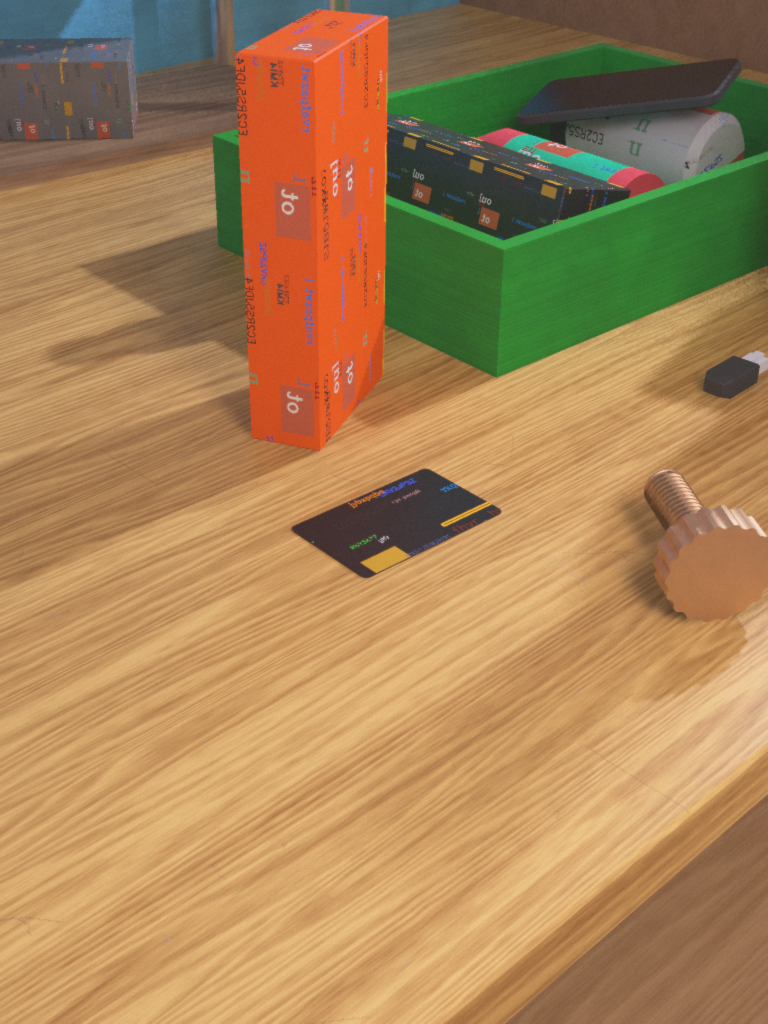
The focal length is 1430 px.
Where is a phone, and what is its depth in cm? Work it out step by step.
Pixel: (631, 92)
Opposite edges: (526, 105), (734, 80)
Span in pixels = √((734 - 526)² + (105 - 80)²) = 209 px
Physical span ≈ 14.8 cm
Distance from the camera = focal length × physical span / span in pixels = 1430 × 14.8 / 209 = 101.3 cm
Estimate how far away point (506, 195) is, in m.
0.835
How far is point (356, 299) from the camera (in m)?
0.724
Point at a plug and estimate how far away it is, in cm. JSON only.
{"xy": [735, 375], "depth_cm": 76.9}
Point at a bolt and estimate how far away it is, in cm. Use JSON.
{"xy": [705, 551], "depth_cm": 57.7}
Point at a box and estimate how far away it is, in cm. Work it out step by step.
Pixel: (313, 221)
Opposite edges: (311, 12), (311, 449)
Span in pixels = 449 - 12 = 437 px
Physical span ≈ 21.1 cm
Distance from the camera = focal length × physical span / span in pixels = 1430 × 21.1 / 437 = 69.0 cm
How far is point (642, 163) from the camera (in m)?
1.009
